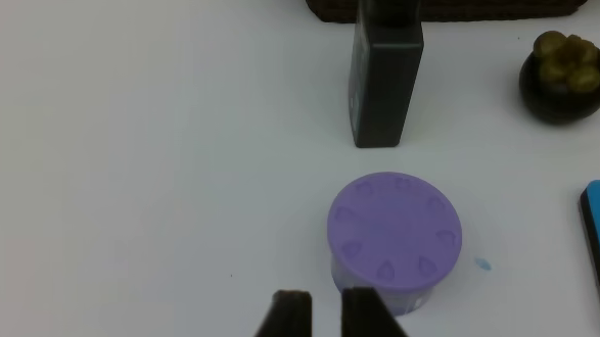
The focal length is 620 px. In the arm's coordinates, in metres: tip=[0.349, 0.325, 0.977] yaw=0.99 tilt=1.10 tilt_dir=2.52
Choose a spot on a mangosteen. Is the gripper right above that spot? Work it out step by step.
Mangosteen: at (564, 75)
Going straight down, the gripper lands: below the picture
Offset right in the picture ≈ 0.187 m
Offset up in the picture ≈ 0.259 m
Picture right, in the arm's axes = (cos(yaw), sin(yaw)) = (cos(0.99), sin(0.99)) = (0.549, 0.836)
Picture up, in the arm's axes = (-sin(yaw), cos(yaw)) = (-0.836, 0.549)
Move = offset right × picture right + offset up × picture up = 0.187 × (0.549, 0.836) + 0.259 × (-0.836, 0.549) = (-0.114, 0.299) m
Goal = tip + move = (0.349, 0.325) + (-0.114, 0.299) = (0.235, 0.624) m
Distance to move = √((-0.114)² + 0.299²) = 0.320 m
Lined up (within 0.02 m)? 0.320 ≥ 0.02, so no
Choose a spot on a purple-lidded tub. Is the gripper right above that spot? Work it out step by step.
Purple-lidded tub: at (395, 235)
Going straight down, the gripper lands: below the picture
Offset right in the picture ≈ 0.060 m
Offset up in the picture ≈ 0.133 m
Picture right, in the arm's axes = (cos(yaw), sin(yaw)) = (cos(0.99), sin(0.99)) = (0.549, 0.836)
Picture up, in the arm's axes = (-sin(yaw), cos(yaw)) = (-0.836, 0.549)
Move = offset right × picture right + offset up × picture up = 0.060 × (0.549, 0.836) + 0.133 × (-0.836, 0.549) = (-0.078, 0.123) m
Goal = tip + move = (0.349, 0.325) + (-0.078, 0.123) = (0.271, 0.448) m
Distance to move = √((-0.078)² + 0.123²) = 0.146 m
Lined up (within 0.02 m)? 0.146 ≥ 0.02, so no
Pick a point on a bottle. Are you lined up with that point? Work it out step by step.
Bottle: at (388, 75)
Going straight down, the gripper lands: below the picture
Offset right in the picture ≈ 0.060 m
Offset up in the picture ≈ 0.229 m
Picture right, in the arm's axes = (cos(yaw), sin(yaw)) = (cos(0.99), sin(0.99)) = (0.549, 0.836)
Picture up, in the arm's axes = (-sin(yaw), cos(yaw)) = (-0.836, 0.549)
Move = offset right × picture right + offset up × picture up = 0.060 × (0.549, 0.836) + 0.229 × (-0.836, 0.549) = (-0.159, 0.176) m
Goal = tip + move = (0.349, 0.325) + (-0.159, 0.176) = (0.190, 0.501) m
Distance to move = √((-0.159)² + 0.176²) = 0.237 m
Lined up (within 0.02 m)? 0.237 ≥ 0.02, so no
